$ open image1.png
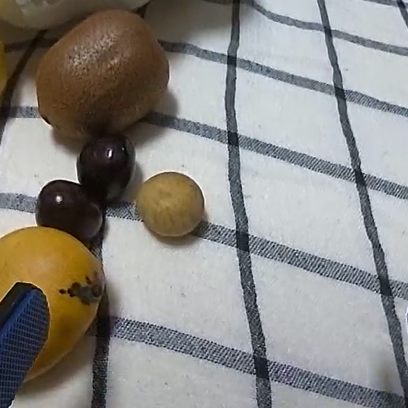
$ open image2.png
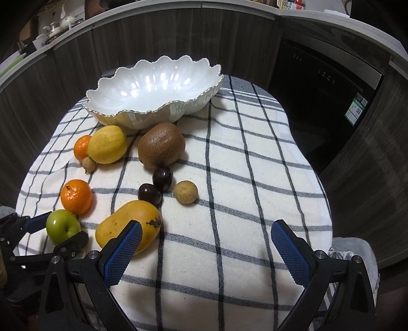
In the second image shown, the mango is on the left.
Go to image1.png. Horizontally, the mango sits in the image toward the left.
